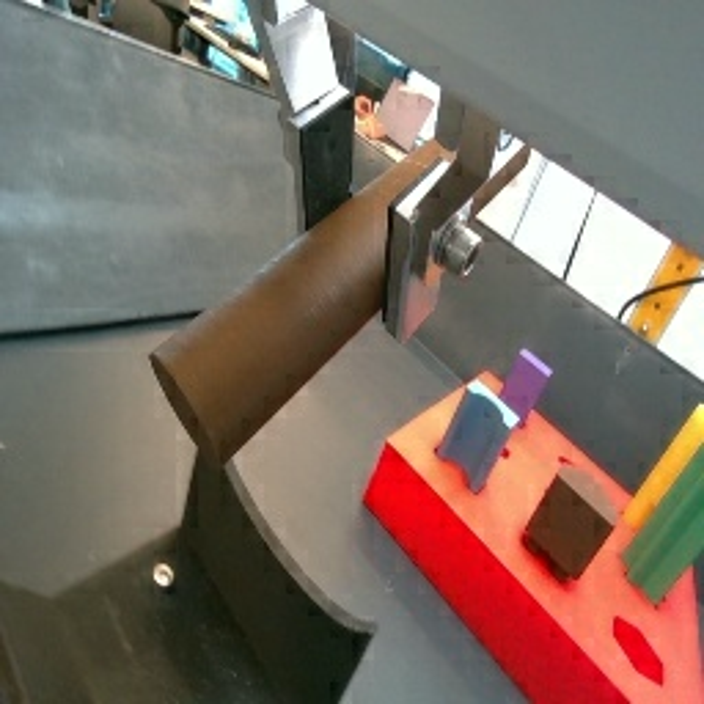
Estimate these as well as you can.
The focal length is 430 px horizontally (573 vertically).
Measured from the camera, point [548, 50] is 6.0 cm away.
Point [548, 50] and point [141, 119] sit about 43.3 cm from each other.
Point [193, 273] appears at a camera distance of 42.3 cm.
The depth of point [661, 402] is 47.3 cm.
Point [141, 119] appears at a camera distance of 40.7 cm.
